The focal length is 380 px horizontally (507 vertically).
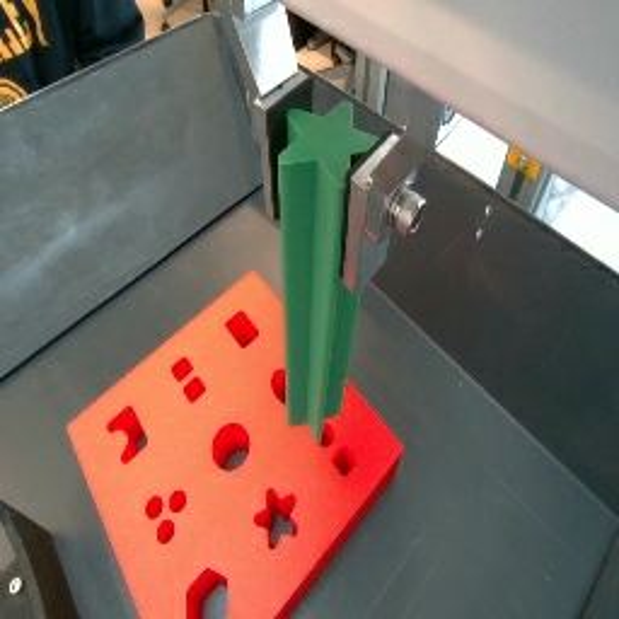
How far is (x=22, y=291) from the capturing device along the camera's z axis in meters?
0.45

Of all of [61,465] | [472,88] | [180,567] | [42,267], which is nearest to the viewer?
[472,88]

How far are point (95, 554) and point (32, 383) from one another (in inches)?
7.29

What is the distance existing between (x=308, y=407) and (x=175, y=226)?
0.40 m

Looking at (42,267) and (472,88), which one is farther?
(42,267)

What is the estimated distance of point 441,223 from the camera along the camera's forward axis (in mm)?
395

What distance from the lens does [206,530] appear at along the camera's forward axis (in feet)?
1.02

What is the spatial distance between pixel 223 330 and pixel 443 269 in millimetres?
243

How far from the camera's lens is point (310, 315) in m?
0.17

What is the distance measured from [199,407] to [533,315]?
323mm

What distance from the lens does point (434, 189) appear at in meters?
0.39

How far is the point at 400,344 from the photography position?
44.9cm

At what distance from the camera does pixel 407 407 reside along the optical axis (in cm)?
41.1

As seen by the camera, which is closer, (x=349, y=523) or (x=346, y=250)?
(x=346, y=250)

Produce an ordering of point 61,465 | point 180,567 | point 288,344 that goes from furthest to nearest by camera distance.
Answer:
point 61,465, point 180,567, point 288,344

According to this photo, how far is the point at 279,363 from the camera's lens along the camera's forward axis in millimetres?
384

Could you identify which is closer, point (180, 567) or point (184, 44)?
point (180, 567)

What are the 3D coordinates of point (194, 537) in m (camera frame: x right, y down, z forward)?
(-0.089, 0.141, 0.308)

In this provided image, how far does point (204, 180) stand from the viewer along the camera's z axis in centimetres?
55.2

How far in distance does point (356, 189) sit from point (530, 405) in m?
0.36

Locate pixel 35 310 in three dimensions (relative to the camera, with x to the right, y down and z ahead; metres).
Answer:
(-0.325, 0.001, 0.454)

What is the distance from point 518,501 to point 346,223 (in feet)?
1.13

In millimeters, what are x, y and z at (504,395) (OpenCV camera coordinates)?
(216, 69, 401)
